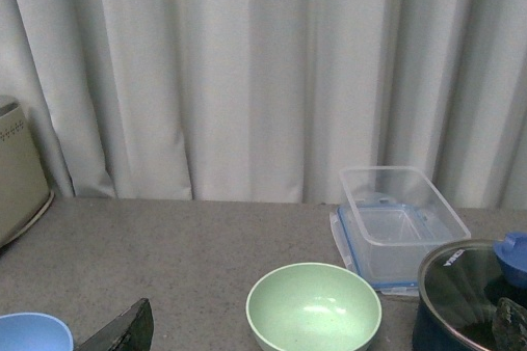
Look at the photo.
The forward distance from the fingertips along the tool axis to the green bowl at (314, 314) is 27 cm.
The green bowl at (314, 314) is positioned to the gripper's right.
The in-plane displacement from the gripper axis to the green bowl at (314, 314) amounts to 3 cm to the right and 26 cm down.
